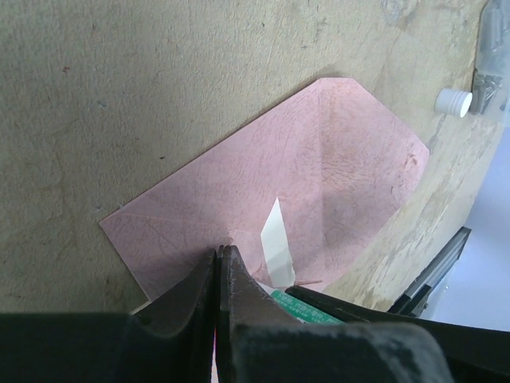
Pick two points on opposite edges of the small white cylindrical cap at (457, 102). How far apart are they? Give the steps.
Actual size: about 2.4 cm
Endpoints: (437, 98), (469, 105)
Size in the image = sqrt((469 - 437)^2 + (105 - 98)^2) = 33 px
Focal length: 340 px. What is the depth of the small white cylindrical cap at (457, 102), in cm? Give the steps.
Depth = focal length * actual size / size in the image = 340 * 2.4 / 33 = 24.7 cm
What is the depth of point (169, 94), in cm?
10.6
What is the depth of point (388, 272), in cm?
38.6
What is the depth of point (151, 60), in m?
0.098
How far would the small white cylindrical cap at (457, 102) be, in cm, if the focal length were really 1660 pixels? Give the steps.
Depth = focal length * actual size / size in the image = 1660 * 2.4 / 33 = 120.7 cm
